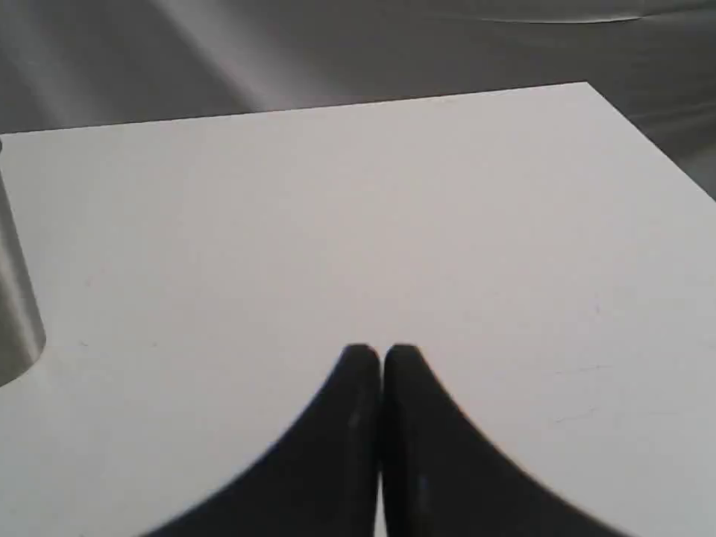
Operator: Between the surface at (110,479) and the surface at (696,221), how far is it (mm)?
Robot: 433 mm
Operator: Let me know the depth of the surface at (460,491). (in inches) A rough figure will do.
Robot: 3 in
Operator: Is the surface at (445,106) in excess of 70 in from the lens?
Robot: nope
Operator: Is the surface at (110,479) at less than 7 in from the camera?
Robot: nope
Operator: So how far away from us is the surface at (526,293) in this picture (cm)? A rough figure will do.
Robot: 43 cm
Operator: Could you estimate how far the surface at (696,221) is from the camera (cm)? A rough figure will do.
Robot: 50 cm
